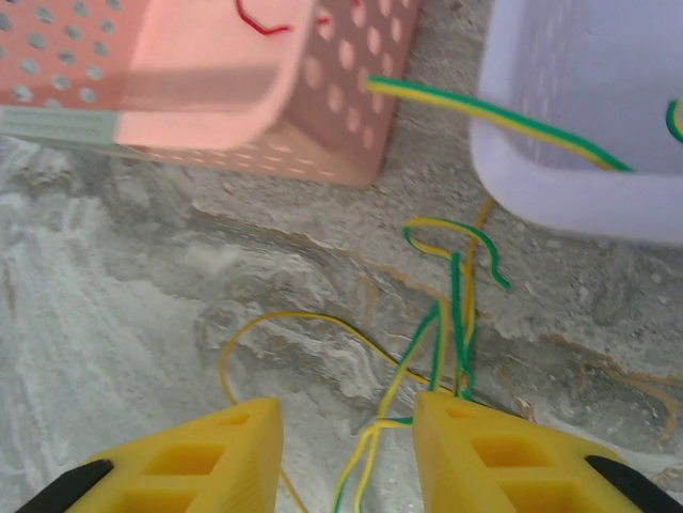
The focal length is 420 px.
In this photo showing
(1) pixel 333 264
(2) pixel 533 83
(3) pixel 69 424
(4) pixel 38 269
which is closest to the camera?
(2) pixel 533 83

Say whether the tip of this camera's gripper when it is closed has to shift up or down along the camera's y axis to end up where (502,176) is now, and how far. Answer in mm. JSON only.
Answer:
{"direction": "up", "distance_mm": 50}

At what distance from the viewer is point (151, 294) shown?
23.2 cm

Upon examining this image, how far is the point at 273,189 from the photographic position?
0.205 meters

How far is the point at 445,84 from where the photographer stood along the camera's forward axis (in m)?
0.174

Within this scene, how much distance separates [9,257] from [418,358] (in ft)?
1.029

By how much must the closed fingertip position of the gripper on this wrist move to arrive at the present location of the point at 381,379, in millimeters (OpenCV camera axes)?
(14, 14, 73)

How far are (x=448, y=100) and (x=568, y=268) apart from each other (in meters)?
0.092

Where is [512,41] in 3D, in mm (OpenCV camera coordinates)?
(34, -43, 83)

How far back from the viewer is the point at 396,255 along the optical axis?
172mm

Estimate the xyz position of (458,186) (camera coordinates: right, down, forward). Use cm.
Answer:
(4.6, -2.8, 16.5)

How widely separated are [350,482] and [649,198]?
0.148 meters

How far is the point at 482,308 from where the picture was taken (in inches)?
6.05

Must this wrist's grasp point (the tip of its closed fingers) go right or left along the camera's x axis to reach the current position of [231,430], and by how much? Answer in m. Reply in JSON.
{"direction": "left", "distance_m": 0.021}

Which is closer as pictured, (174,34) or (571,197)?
(571,197)

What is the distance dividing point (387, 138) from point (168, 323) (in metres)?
0.149

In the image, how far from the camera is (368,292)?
6.88 inches

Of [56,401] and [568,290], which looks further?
[56,401]

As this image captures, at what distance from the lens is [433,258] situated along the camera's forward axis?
165mm

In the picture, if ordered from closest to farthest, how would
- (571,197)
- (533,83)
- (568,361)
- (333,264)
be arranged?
(571,197) < (533,83) < (568,361) < (333,264)

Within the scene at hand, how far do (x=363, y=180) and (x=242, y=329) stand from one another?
0.303 feet

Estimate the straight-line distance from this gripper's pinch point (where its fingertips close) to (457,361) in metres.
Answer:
0.074

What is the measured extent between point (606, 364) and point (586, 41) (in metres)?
0.113

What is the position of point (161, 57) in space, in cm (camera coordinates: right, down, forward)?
(-11.2, -12.4, 25.6)

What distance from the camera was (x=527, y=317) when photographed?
14.6 centimetres

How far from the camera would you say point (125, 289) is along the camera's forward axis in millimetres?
243

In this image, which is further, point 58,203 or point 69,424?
point 58,203
